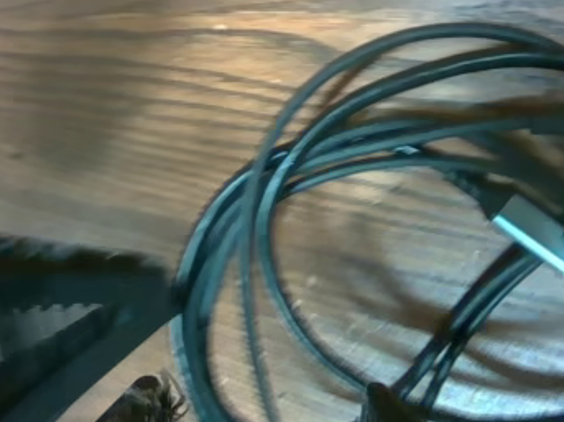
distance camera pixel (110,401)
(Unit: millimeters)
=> 242 millimetres
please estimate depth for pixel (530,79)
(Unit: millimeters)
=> 133 millimetres
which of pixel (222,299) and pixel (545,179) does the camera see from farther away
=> Pixel (222,299)
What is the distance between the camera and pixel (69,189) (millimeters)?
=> 224 millimetres
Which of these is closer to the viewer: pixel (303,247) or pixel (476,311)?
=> Pixel (476,311)
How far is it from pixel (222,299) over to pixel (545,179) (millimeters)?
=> 116 millimetres
